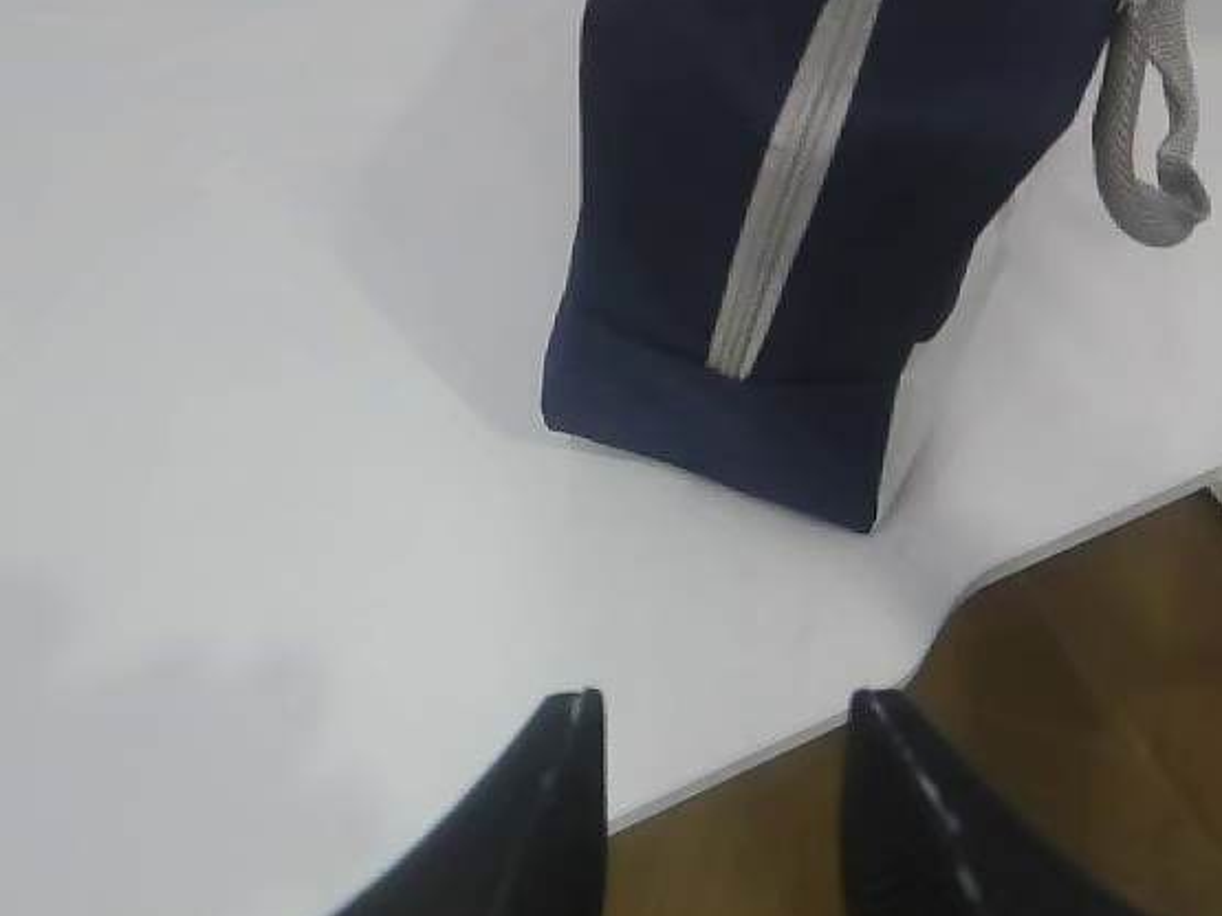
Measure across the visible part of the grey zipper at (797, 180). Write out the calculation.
Physical size ≈ 1.6 cm
Edges: (760, 168), (821, 188)
Apparent size = √((821 − 760)² + (188 − 168)²) = 64 px
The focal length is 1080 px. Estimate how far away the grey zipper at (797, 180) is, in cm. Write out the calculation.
Distance from the camera = focal length × physical size / apparent size = 1080 × 1.6 / 64 = 27.0 cm
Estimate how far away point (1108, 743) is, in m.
1.187
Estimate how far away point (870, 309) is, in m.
0.308
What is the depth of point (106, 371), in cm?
46.9
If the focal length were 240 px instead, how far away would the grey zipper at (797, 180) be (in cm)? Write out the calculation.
Distance from the camera = focal length × physical size / apparent size = 240 × 1.6 / 64 = 6.0 cm
